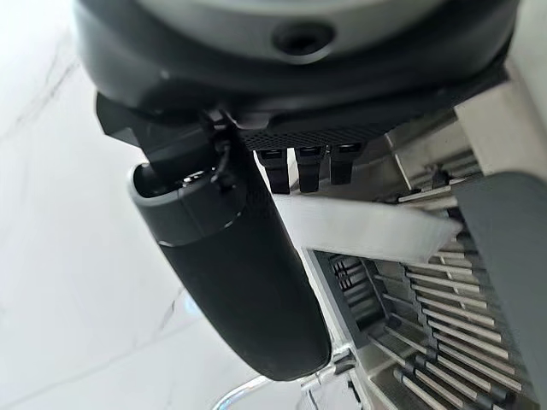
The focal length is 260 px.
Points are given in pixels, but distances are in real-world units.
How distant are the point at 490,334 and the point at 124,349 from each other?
0.540 m

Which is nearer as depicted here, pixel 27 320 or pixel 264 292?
pixel 264 292

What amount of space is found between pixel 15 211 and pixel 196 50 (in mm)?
606

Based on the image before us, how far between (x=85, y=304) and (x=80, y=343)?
0.217ft

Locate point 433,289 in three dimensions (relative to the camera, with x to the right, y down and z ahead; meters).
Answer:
(0.161, 0.076, 0.259)

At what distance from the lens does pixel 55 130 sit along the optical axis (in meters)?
0.493

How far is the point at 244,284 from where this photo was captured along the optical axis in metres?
0.065

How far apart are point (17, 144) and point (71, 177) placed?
11.1 cm

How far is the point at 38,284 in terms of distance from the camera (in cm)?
44.5

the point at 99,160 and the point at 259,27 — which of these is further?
the point at 99,160

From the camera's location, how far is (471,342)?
0.233m

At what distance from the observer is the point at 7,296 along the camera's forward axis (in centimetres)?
43.0

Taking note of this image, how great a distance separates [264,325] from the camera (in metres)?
0.071

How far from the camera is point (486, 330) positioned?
0.691 feet

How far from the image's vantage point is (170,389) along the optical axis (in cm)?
47.9

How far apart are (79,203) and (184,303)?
27.2 centimetres

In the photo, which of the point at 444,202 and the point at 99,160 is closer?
the point at 444,202

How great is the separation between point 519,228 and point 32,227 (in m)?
0.634

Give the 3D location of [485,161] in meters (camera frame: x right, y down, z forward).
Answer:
(0.073, -0.018, 0.088)

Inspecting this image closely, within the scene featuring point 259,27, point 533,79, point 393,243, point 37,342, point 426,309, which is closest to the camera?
point 259,27

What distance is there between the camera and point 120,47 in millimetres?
44

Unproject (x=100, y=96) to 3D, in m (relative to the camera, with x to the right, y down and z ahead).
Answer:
(-0.036, -0.024, 0.053)

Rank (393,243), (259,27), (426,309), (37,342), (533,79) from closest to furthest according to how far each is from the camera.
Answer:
(259,27) < (533,79) < (393,243) < (426,309) < (37,342)
